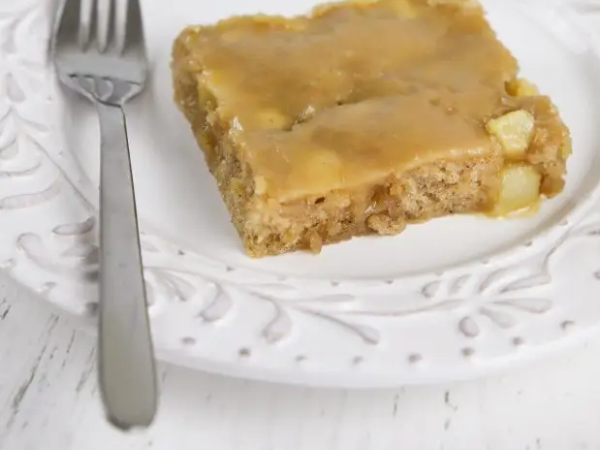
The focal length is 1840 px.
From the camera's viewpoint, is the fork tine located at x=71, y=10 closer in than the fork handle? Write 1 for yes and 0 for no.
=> 0
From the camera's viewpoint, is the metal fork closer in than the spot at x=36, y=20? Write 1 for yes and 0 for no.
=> 1
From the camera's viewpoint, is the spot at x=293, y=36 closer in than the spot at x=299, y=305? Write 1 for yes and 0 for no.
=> 0
